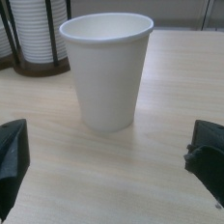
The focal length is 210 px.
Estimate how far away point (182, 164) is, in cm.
16.2
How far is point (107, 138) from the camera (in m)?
0.19
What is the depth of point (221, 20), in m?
1.25
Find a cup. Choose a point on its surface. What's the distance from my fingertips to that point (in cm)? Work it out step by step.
Where the fingertips would meet: at (106, 132), depth ≈ 11.2 cm
Cup: at (107, 68), depth ≈ 15.5 cm
Ahead = object depth − fingertip depth = 15.5 − 11.2 = 4.3 cm
Right of the fingertips ≈ 0.5 cm
Down from the fingertips ≈ -4.4 cm
Total distance = √(ahead² + right² + down²) = √(4.3² + 0.5² + (-4.4)²) = 6.2 cm
